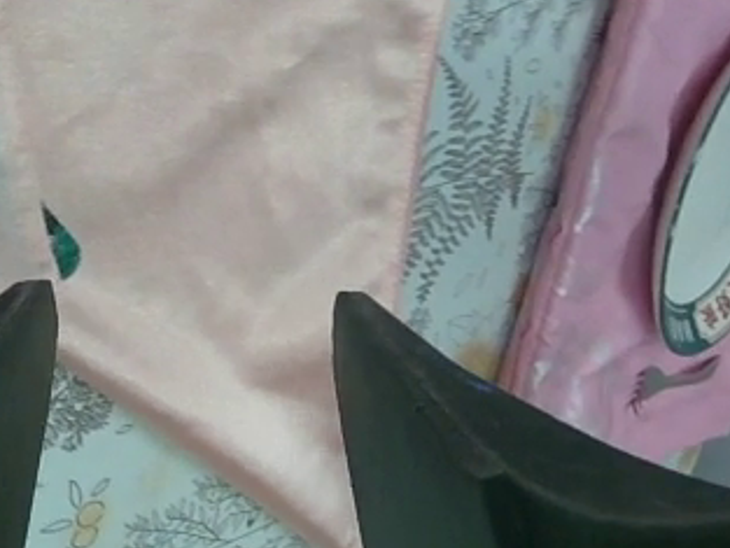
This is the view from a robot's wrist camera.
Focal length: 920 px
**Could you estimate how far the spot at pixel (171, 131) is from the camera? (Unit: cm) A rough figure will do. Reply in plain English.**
The camera is separated from the spot at pixel (171, 131) by 24cm.

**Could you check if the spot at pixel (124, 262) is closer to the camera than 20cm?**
no

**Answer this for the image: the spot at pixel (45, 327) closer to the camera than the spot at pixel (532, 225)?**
yes

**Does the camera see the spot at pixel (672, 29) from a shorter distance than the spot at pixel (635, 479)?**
no

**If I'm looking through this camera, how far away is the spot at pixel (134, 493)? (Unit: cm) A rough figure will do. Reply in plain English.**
The estimated depth of the spot at pixel (134, 493) from the camera is 28cm.

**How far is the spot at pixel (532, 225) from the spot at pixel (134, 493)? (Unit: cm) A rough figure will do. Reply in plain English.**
The Euclidean distance from the spot at pixel (532, 225) to the spot at pixel (134, 493) measures 22cm.

